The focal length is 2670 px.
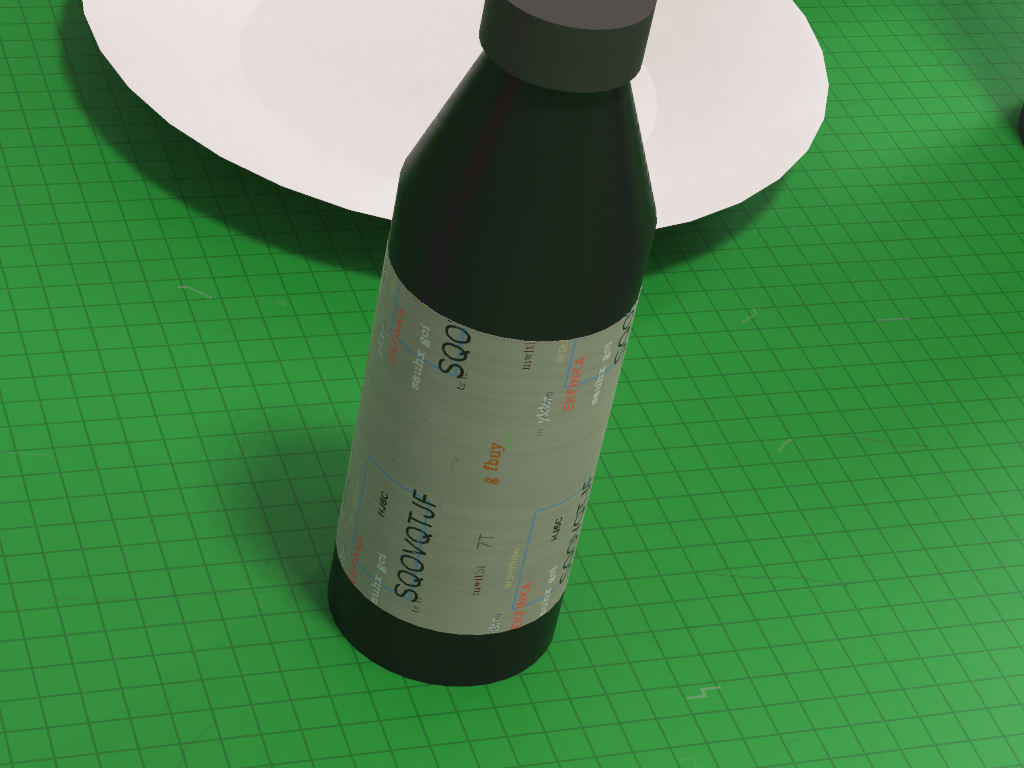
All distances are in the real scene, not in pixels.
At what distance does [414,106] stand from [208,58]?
56mm

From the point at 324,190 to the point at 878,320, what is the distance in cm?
14.5

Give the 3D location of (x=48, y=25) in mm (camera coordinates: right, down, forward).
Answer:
(-124, -96, 716)

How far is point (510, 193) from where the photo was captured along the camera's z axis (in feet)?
1.571

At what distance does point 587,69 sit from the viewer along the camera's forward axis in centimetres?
46.8

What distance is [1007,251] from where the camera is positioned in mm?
710

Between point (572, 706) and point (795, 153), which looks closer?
point (572, 706)

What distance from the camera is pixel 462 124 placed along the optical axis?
1.584 feet

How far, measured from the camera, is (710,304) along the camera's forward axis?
2.193ft

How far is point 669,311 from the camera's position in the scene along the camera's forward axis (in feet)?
2.175

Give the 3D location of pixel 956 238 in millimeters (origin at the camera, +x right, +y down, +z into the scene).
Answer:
(118, -39, 711)

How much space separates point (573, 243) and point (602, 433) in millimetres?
56

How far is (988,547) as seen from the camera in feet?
2.010

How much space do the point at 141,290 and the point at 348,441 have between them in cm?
6.9

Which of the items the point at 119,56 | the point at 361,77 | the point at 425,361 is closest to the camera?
the point at 425,361

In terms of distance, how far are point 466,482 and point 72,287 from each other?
6.12 inches

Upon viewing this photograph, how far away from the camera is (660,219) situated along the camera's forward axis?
655 mm

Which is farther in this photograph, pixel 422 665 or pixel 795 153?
pixel 795 153

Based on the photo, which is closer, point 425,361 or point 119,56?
point 425,361

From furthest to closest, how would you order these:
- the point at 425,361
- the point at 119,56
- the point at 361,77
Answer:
the point at 361,77
the point at 119,56
the point at 425,361

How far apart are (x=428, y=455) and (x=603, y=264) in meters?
0.055

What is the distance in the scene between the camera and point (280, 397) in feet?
2.005

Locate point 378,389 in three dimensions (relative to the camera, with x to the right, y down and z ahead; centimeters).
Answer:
(-2.6, 0.1, 51.7)
